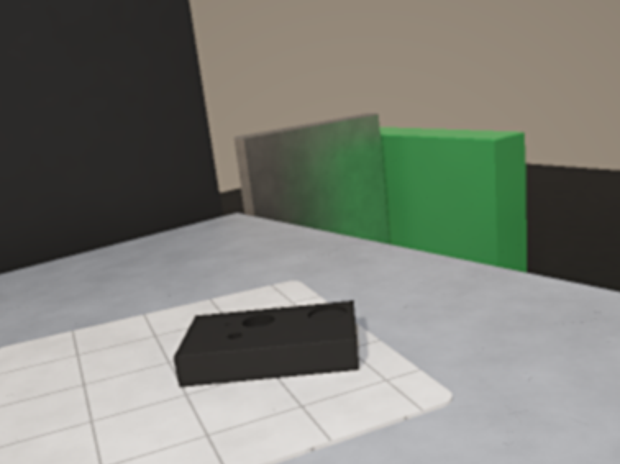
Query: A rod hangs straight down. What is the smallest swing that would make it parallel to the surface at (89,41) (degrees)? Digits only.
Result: 0
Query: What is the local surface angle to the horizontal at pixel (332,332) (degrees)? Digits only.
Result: 0
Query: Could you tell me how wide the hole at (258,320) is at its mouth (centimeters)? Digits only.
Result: 2.4
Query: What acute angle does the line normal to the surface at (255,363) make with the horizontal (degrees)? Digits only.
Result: 0
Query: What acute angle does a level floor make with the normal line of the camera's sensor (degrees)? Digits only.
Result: 14
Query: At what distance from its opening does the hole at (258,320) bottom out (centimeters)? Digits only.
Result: 0.8
